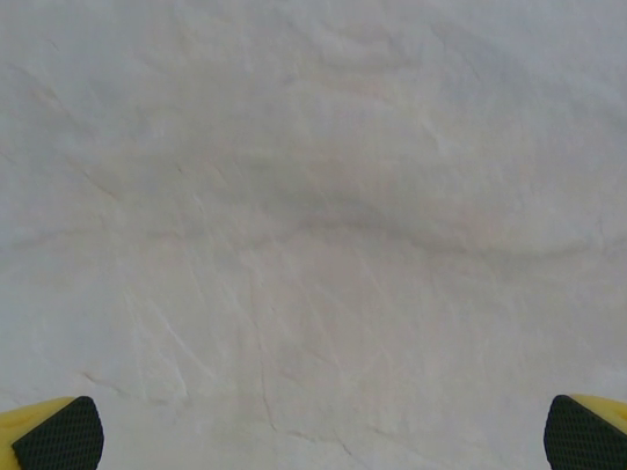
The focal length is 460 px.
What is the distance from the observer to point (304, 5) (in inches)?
11.93

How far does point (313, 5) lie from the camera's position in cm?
30.3

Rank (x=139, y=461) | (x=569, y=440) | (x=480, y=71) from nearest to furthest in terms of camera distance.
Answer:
1. (x=569, y=440)
2. (x=139, y=461)
3. (x=480, y=71)

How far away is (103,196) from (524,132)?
258 mm

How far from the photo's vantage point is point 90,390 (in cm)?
23.4

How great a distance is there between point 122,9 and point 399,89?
186 millimetres

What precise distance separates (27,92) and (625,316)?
0.379m

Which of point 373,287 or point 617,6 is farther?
point 617,6

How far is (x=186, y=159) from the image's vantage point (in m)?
0.271

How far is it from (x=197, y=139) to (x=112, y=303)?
0.349ft

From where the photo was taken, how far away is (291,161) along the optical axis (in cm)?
27.3

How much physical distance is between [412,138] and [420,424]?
16.6 centimetres

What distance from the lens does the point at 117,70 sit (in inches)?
11.22

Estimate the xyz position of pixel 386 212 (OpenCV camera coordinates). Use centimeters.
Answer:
(4.3, -1.3, 26.7)

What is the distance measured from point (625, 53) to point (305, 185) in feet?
0.771

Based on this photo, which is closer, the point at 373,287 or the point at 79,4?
the point at 373,287

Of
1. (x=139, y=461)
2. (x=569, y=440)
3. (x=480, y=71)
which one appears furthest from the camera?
(x=480, y=71)

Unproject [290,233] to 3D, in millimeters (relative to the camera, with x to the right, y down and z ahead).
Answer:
(-13, -1, 262)

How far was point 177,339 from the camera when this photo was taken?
243 millimetres

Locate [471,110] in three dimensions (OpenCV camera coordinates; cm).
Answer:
(9.9, -7.8, 28.8)

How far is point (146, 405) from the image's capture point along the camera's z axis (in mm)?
233

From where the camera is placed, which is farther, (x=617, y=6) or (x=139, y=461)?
(x=617, y=6)

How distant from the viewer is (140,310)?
0.246m
